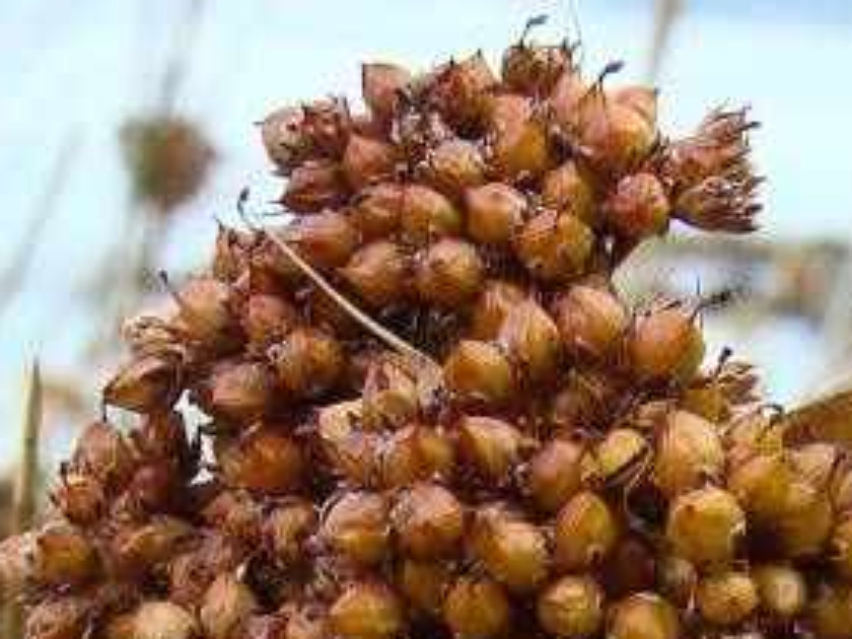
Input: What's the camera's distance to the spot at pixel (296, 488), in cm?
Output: Approximately 19.2 cm.
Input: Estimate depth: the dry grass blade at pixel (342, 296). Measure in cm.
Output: Approximately 19.4 cm.
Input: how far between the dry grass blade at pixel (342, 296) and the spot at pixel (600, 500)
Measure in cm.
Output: Approximately 2.5 cm.
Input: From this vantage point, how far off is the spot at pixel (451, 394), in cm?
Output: Approximately 18.2 cm.
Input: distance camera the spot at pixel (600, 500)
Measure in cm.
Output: Approximately 17.7 cm.
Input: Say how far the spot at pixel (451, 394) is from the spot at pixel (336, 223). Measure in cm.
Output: Approximately 1.7 cm.
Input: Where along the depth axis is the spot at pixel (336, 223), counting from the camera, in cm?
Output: Approximately 19.4 cm.
